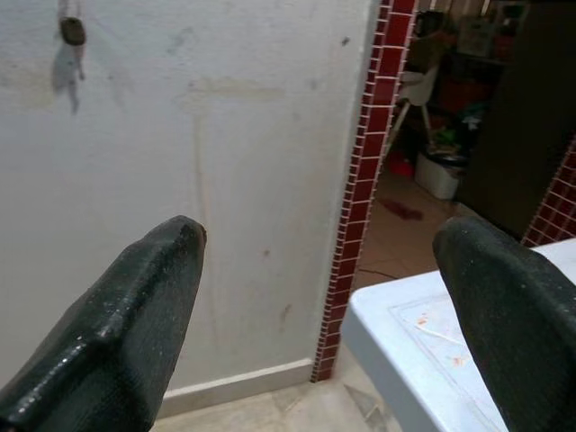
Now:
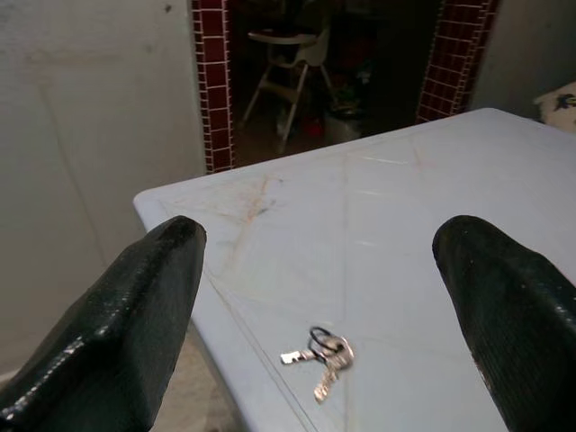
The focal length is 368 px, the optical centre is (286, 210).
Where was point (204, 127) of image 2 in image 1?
[350, 176]
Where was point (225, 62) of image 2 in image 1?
[391, 106]
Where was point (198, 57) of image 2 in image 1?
[364, 98]
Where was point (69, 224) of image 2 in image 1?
hidden
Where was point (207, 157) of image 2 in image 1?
[343, 209]
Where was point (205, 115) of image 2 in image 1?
[355, 163]
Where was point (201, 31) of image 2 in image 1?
[376, 71]
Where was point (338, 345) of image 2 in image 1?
out of view
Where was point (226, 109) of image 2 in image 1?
[378, 158]
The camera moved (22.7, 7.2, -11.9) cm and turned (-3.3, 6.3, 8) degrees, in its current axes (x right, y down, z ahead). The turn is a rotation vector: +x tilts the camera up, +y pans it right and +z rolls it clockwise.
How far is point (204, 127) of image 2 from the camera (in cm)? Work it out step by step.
In image 1: (350, 176)
Lens distortion: small
With the camera's turn undone = (350, 176) rotated by (3.3, -6.3, -8) degrees = (303, 149)
Disparity in x = 303 - 204 = 99 px
Pixels from centre = 303 - 286 = 17 px
Depth = (focal length × move right - pixels from centre × move ahead) / disparity = (368 × 22.7 - 17 × (-11.9)) / 99 = (8353.6 - (-202.3)) / 99 = 8555.9 / 99 = 86.4 cm
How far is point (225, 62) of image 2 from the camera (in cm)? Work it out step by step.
In image 1: (391, 106)
Lens distortion: small
With the camera's turn undone = (391, 106) rotated by (3.3, -6.3, -8) degrees = (333, 75)
Disparity in x = 333 - 225 = 108 px
Pixels from centre = 333 - 286 = 47 px
Depth = (focal length × move right - pixels from centre × move ahead) / disparity = (368 × 22.7 - 47 × (-11.9)) / 108 = (8353.6 - (-559.3)) / 108 = 8912.9 / 108 = 82.5 cm
